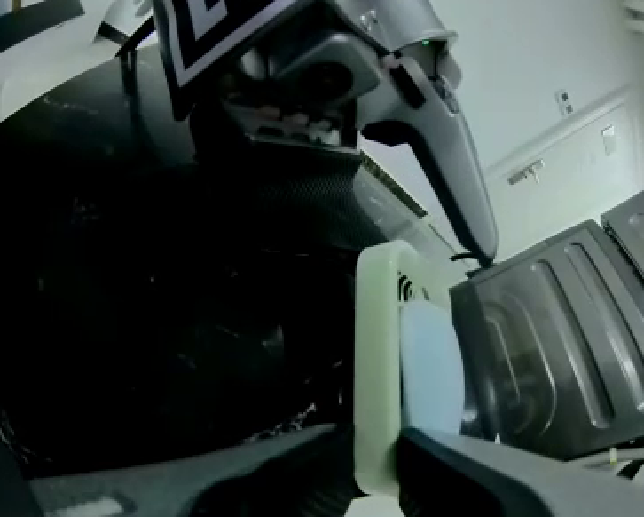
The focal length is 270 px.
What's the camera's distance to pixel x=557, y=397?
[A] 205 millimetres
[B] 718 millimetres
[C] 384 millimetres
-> [C]
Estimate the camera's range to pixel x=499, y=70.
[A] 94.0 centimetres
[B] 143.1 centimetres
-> [B]
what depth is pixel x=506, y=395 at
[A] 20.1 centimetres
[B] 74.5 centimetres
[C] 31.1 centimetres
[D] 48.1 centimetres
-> [D]
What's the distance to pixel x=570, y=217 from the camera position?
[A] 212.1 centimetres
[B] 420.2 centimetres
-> [A]
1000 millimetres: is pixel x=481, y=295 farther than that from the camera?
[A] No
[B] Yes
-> [A]
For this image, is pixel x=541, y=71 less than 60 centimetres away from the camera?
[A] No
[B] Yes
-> [A]
